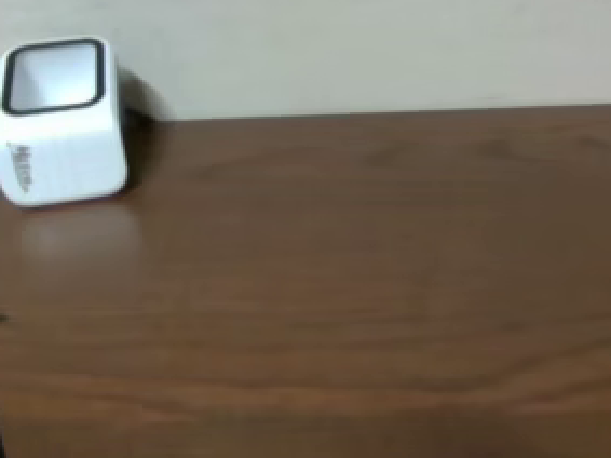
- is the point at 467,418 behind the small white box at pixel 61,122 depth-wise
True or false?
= False
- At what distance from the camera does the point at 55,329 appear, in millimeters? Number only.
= 391
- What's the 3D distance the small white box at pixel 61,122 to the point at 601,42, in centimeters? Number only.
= 41.7
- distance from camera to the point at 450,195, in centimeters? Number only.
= 47.5
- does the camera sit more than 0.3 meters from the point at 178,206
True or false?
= True
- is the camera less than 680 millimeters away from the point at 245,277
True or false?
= True
